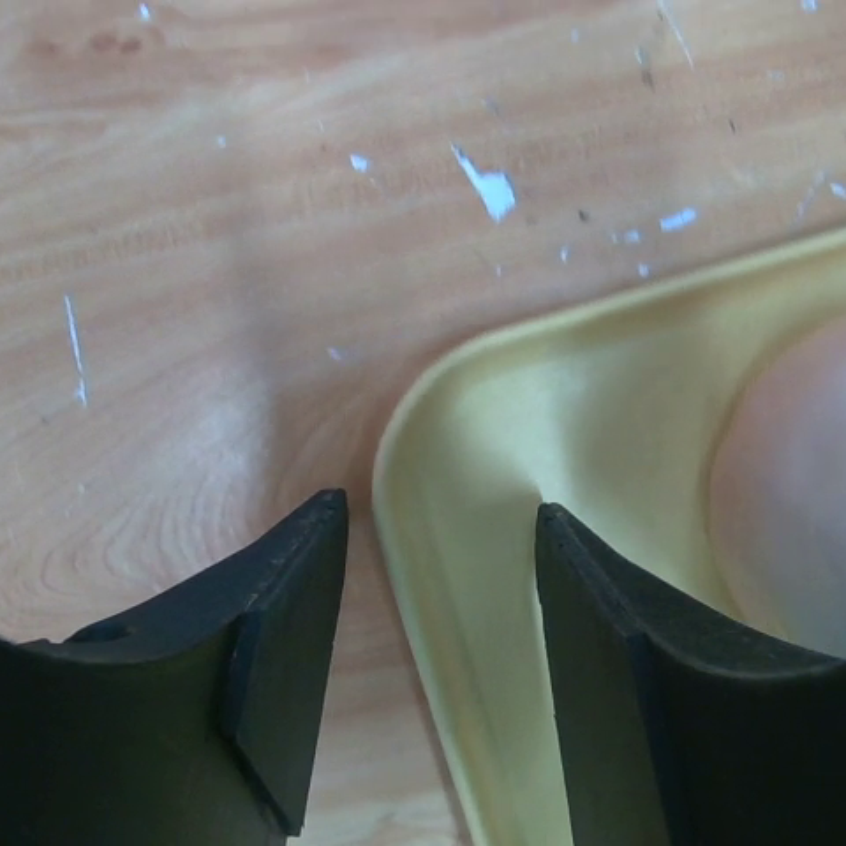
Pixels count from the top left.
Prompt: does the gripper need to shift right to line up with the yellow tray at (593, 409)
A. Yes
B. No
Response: A.

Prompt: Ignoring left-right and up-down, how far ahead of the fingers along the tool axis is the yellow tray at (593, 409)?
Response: 2.0 cm

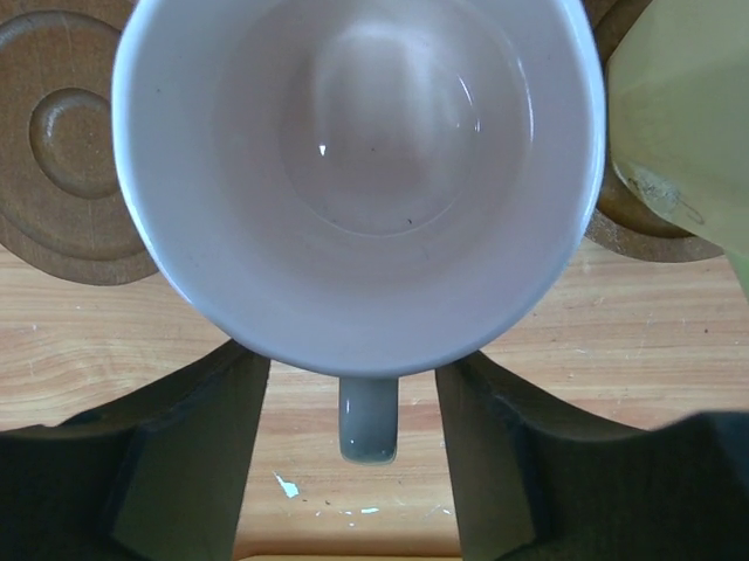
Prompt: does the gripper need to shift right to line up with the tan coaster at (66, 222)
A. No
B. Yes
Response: A.

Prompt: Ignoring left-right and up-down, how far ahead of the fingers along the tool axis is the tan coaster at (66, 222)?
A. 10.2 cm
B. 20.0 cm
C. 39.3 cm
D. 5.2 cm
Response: D.

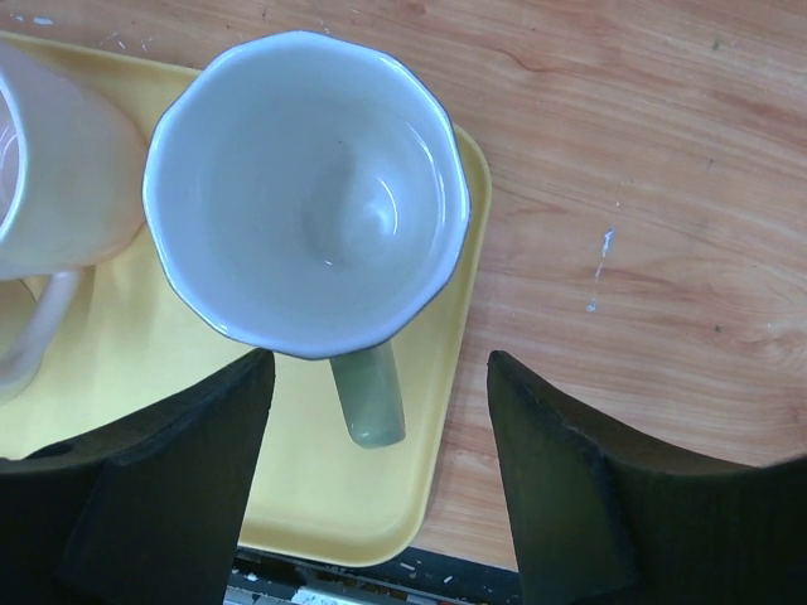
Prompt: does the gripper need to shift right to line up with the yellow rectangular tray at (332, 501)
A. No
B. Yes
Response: A.

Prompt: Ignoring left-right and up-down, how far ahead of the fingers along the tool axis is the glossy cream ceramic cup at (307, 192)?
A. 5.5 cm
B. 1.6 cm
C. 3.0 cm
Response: A.

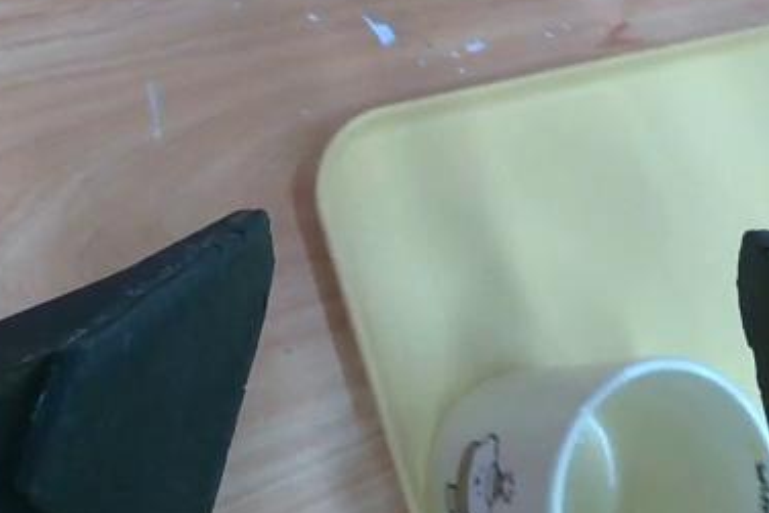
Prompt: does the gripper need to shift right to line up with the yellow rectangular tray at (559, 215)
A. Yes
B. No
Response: A.

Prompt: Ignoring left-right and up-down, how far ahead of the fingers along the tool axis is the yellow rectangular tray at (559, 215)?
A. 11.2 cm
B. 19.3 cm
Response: A.

